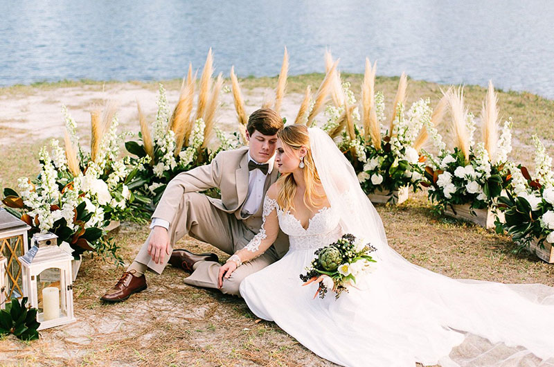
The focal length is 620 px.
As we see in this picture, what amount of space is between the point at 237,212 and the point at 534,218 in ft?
7.01

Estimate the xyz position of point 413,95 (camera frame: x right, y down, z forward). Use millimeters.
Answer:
(2322, -1495, 10523)

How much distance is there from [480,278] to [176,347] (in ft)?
7.12

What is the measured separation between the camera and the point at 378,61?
61.9 ft

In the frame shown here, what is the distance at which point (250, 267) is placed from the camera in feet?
12.8

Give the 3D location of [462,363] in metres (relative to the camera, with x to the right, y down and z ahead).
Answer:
(0.93, 0.90, 3.08)

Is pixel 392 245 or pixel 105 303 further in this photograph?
pixel 392 245

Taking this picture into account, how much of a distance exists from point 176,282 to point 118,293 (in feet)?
1.50

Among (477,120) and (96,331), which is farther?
(477,120)

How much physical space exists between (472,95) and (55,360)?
356 inches

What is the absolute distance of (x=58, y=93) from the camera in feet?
37.2

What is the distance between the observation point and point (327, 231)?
3768 millimetres

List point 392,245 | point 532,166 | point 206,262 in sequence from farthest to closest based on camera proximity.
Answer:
point 532,166 → point 392,245 → point 206,262

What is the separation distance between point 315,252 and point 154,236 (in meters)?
1.00

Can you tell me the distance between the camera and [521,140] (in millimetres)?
7805

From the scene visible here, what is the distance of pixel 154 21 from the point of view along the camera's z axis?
28266 mm

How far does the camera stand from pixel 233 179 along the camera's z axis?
163 inches

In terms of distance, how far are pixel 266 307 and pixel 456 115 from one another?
2524mm

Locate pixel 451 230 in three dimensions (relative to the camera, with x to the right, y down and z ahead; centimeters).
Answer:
(146, 39, 513)

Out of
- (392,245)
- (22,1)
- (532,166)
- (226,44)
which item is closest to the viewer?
(392,245)

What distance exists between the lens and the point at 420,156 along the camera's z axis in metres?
5.73

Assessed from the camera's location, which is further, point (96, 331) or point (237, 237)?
point (237, 237)

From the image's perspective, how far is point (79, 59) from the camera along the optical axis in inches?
771
